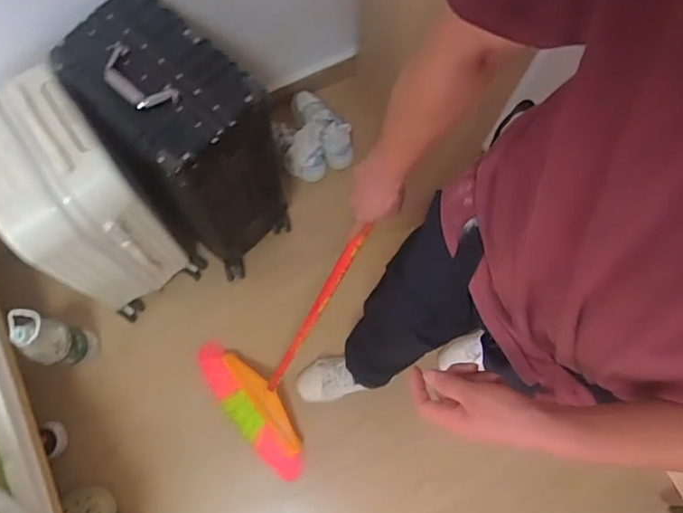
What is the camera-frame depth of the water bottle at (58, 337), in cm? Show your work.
Edge pixels: (6, 318), (97, 352)
Real size across the line of sight ≈ 25.3 cm
Size in the image = √((97 − 6)² + (352 − 318)²) = 97 px
Focal length ≈ 510 px
Depth = focal length × real size ÷ size in the image = 510 × 25.3 ÷ 97 = 133.0 cm
